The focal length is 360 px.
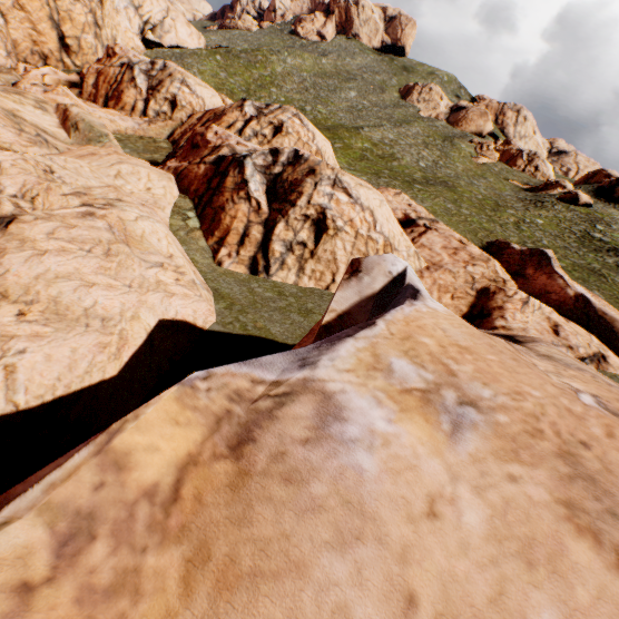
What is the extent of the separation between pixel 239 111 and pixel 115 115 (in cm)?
1529

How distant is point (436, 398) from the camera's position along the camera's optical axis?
15.3ft

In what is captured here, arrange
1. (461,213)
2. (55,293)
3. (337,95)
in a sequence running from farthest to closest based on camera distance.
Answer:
1. (337,95)
2. (461,213)
3. (55,293)

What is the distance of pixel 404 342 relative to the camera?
5.74m

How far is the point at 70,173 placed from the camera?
16541mm

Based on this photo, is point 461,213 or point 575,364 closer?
point 575,364

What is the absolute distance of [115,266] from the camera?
12.8 m

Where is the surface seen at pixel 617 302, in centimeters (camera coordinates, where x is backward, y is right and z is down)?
(-2654, 2321, -60)

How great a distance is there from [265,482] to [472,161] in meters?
71.1

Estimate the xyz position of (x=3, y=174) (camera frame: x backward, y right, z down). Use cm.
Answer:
(-1377, -1188, -529)

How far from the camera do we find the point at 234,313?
15.6m

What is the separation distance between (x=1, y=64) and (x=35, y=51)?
640 cm

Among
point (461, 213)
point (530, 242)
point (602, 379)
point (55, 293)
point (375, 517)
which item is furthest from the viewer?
point (461, 213)

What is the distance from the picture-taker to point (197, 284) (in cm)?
1530

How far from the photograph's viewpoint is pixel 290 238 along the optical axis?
1905 centimetres

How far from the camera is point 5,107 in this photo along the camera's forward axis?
76.7 feet

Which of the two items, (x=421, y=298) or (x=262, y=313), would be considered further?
(x=262, y=313)

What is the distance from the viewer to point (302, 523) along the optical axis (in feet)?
10.1

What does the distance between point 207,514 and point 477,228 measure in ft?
128

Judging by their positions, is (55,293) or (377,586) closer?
(377,586)

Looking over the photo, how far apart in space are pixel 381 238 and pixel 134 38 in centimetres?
6561

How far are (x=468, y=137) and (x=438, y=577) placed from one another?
81.7 meters

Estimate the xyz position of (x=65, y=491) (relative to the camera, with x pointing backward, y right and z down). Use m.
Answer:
(-2.48, -1.64, 1.22)
